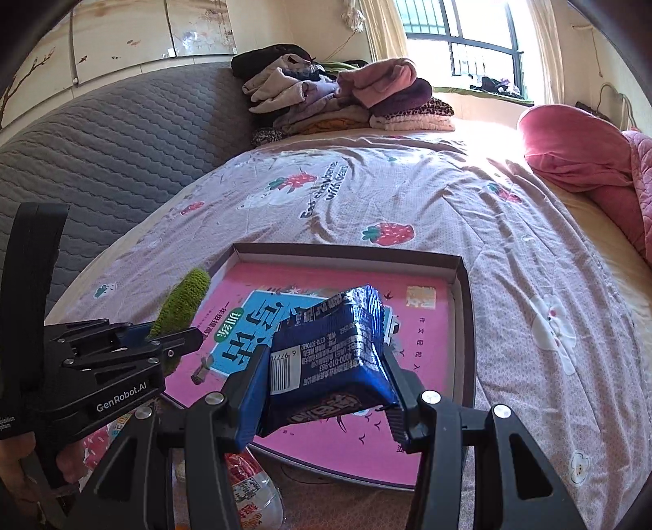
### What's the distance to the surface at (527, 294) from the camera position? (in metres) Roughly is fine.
0.21

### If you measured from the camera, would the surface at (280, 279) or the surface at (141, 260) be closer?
surface at (280, 279)

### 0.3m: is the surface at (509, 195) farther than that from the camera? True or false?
true

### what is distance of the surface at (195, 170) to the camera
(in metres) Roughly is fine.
0.84

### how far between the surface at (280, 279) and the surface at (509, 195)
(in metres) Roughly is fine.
0.44

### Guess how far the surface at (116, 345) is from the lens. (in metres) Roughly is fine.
0.13

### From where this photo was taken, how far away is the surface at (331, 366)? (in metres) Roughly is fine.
0.09

